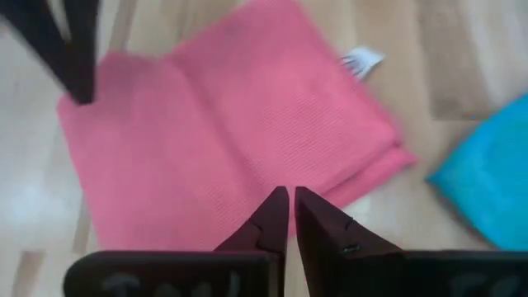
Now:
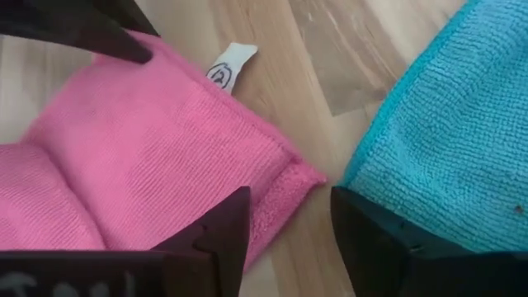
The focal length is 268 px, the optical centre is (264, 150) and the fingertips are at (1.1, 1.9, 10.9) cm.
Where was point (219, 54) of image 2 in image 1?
[355, 46]
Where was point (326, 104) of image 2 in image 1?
[429, 110]
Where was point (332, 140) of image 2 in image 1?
[428, 137]
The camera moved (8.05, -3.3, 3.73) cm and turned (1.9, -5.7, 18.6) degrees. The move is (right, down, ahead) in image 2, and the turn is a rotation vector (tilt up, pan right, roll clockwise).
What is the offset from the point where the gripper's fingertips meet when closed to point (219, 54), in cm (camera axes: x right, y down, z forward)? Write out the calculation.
Same point in image 1: (355, 46)
Lens distortion: small
Corrected for the turn = (355, 46) rotated by (-1.9, 5.7, -18.6) degrees = (346, 25)
Disparity in x = 346 - 219 = 127 px
Pixels from centre = 346 - 264 = 82 px
Depth = (focal length * move right - pixels from centre * move ahead) / disparity = (268 * 8.05 - 82 * 3.73) / 127 = (2157.4 - 305.86) / 127 = 1851.54 / 127 = 14.6 cm
Right of the camera = (x - centre x) * depth / focal length = (219 - 264) * 14.6 / 268 = -2.5 cm
Down from the camera = (y - centre y) * depth / focal length = (54 - 150) * 14.6 / 268 = -5.2 cm
Offset = (right, down, depth) - fingertips = (-2.5, -5.2, 14.6) - (1.1, 1.9, 10.9) = (-3.6, -7.1, 3.7) cm
Would the fingertips close on that exact spot? no
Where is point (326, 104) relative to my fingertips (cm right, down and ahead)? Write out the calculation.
Same point in image 1: (429, 110)
Lens distortion: small
Corrected for the turn = (429, 110) rotated by (-1.9, 5.7, -18.6) degrees = (444, 59)
Disparity in x = 444 - 326 = 118 px
Pixels from centre = 444 - 264 = 180 px
Depth = (focal length * move right - pixels from centre * move ahead) / disparity = (268 * 8.05 - 180 * 3.73) / 118 = (2157.4 - 671.4) / 118 = 1486 / 118 = 12.6 cm
Right of the camera = (x - centre x) * depth / focal length = (326 - 264) * 12.6 / 268 = 2.9 cm
Down from the camera = (y - centre y) * depth / focal length = (104 - 150) * 12.6 / 268 = -2.2 cm
Offset = (right, down, depth) - fingertips = (2.9, -2.2, 12.6) - (1.1, 1.9, 10.9) = (1.8, -4.1, 1.7) cm
Would the fingertips close on that exact spot? no
